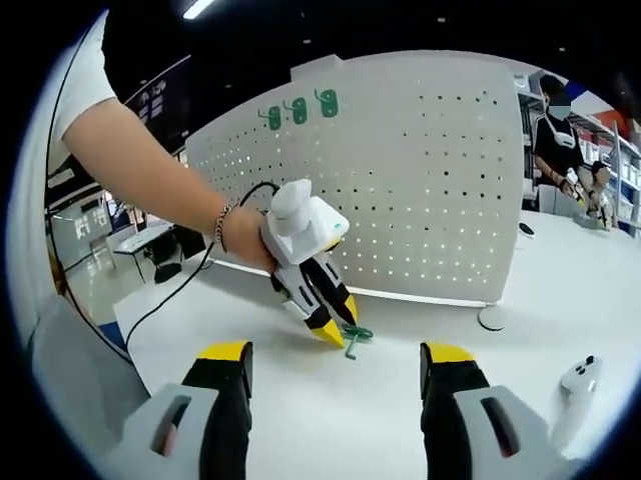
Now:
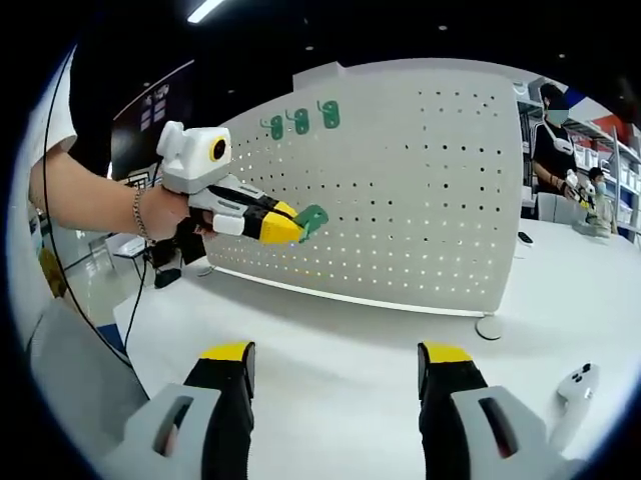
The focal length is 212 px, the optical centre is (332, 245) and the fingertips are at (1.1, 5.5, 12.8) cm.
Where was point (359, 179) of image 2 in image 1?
[358, 168]
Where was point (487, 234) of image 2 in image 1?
[488, 222]
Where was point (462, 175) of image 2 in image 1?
[462, 162]
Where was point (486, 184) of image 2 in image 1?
[487, 171]
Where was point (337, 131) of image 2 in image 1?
[335, 120]
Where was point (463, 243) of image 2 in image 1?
[464, 231]
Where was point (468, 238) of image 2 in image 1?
[469, 226]
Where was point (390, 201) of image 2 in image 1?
[389, 189]
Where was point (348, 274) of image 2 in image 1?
[348, 264]
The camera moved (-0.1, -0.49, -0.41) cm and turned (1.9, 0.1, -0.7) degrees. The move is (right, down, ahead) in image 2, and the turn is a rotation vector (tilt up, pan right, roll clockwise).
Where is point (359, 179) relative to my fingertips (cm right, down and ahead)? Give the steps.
In image 1: (358, 168)
Lens distortion: small
Corrected for the turn = (358, 168) rotated by (-1.9, -0.1, 0.7) degrees = (358, 176)
Disparity in y = 176 - 179 = -3 px, too small to triangulate
Depth ≈ 29.2 cm
Right of the camera ≈ 3.8 cm
Down from the camera ≈ -9.5 cm
From the fingertips = (right, down, depth) - fingertips = (3.8, -9.5, 29.2) - (1.1, 5.5, 12.8) = (2.7, -15.0, 16.4) cm
Between the fingers? no
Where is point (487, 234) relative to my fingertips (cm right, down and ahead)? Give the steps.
In image 1: (488, 222)
Lens distortion: too large to triangulate
Depth ≈ 23.7 cm
Right of the camera ≈ 21.5 cm
Down from the camera ≈ -1.5 cm
From the fingertips = (right, down, depth) - fingertips = (21.5, -1.5, 23.7) - (1.1, 5.5, 12.8) = (20.4, -7.0, 10.9) cm
Between the fingers? no
